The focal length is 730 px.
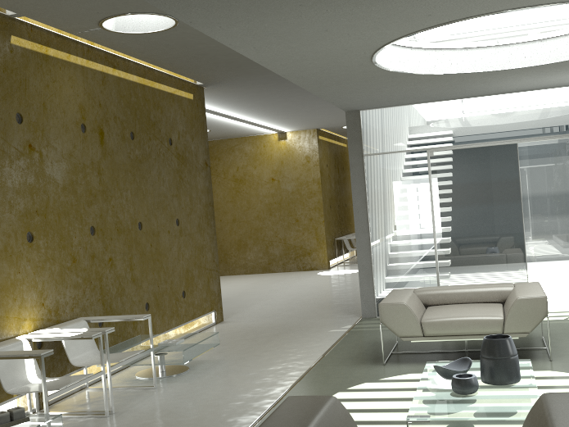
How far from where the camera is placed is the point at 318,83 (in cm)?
709

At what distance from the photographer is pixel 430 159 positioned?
9.14m

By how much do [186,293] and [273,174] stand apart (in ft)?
27.5

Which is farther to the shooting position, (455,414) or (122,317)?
(122,317)

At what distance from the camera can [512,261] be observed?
29.2 feet

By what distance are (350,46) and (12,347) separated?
3429 millimetres

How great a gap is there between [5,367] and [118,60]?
12.4 ft

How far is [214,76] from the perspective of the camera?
951 cm

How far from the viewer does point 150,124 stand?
8.51 meters

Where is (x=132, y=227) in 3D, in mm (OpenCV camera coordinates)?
(-1648, 151, 7890)

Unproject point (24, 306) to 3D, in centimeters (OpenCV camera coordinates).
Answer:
(-214, 76, 601)

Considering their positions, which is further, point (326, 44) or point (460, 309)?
point (460, 309)

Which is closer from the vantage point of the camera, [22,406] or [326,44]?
[326,44]

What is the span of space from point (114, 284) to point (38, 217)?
1378 millimetres

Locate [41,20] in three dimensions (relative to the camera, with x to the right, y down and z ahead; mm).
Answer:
(-2100, -1662, 6327)

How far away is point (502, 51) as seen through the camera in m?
7.12

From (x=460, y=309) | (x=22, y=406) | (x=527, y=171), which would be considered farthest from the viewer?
(x=527, y=171)

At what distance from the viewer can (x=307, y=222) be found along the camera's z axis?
17006mm

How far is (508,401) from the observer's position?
4.49 meters

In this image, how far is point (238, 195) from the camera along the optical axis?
17.4 metres

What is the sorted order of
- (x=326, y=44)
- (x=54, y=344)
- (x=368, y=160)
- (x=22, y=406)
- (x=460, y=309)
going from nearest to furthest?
(x=326, y=44)
(x=22, y=406)
(x=54, y=344)
(x=460, y=309)
(x=368, y=160)

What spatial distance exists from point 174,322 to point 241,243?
8.77 meters

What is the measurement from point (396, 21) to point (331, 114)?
9614mm
